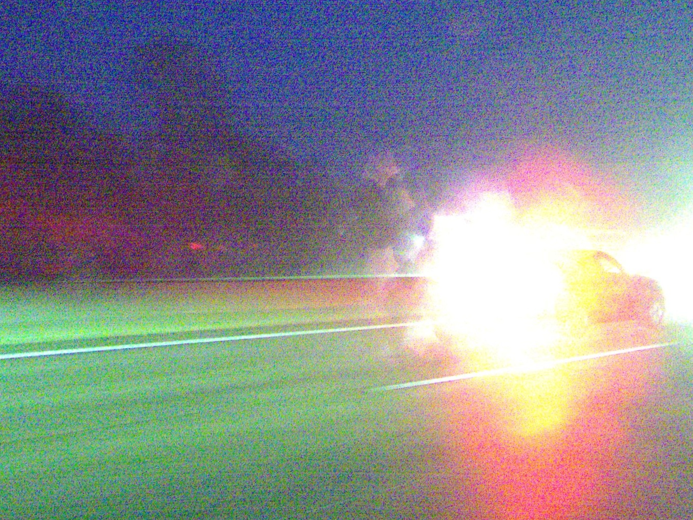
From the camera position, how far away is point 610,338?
9524 mm

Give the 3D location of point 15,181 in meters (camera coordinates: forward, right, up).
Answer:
(31.64, -21.70, 4.94)

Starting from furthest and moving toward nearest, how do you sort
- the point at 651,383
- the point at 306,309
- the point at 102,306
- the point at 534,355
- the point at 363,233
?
the point at 363,233, the point at 306,309, the point at 102,306, the point at 534,355, the point at 651,383

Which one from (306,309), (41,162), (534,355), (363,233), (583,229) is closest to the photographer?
(534,355)

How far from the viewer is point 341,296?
11905 mm

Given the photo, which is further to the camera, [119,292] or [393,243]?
[393,243]

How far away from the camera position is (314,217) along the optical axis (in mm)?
45378

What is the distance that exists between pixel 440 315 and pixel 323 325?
95.7 inches

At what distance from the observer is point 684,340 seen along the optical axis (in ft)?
31.3

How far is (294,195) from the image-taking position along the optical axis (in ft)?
150

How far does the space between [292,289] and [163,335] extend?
337 centimetres

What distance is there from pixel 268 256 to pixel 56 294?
35.0 meters

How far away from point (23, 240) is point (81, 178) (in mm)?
5710

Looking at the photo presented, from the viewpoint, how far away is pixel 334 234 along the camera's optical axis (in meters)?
47.6

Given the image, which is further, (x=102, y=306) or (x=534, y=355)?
(x=102, y=306)

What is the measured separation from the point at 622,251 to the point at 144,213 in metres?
39.5

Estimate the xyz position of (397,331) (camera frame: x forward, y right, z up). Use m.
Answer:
(9.61, 0.94, -1.30)

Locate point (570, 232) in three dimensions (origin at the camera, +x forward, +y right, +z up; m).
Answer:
(39.57, 16.99, 1.99)

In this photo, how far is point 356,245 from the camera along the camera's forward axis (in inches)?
1927

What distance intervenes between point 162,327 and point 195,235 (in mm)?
31422

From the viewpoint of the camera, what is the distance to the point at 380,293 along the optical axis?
41.4ft

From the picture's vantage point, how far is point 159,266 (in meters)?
37.0

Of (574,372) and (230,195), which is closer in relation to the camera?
(574,372)
